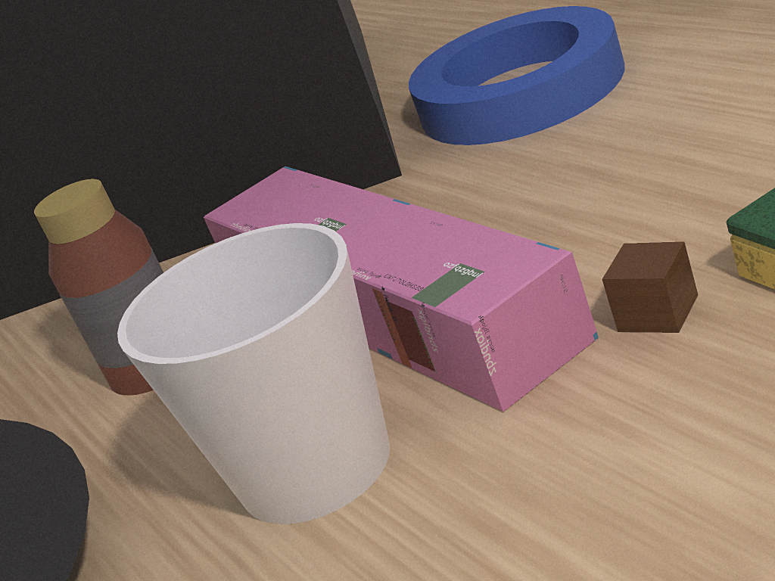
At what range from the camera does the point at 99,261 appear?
1.717 ft

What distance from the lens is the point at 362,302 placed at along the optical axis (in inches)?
19.62

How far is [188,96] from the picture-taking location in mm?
624

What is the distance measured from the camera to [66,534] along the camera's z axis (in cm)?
44.6

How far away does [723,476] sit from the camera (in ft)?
1.27

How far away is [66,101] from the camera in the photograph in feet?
2.03

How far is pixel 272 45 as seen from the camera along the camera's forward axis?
616mm

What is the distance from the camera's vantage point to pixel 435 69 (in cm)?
69.8

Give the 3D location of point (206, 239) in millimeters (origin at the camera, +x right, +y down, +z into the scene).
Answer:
(-93, -26, 660)

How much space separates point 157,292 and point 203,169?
20.3 centimetres

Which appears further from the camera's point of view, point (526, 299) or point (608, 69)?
point (608, 69)

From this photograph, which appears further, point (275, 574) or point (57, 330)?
point (57, 330)

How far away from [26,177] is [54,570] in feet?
0.86

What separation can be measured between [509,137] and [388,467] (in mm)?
250

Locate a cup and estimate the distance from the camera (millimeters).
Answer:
[275,383], 401 millimeters

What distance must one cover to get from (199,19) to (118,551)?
0.873ft

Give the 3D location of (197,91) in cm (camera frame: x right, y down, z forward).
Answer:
(-9.2, -9.7, 62.3)

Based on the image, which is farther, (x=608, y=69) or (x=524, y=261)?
(x=608, y=69)
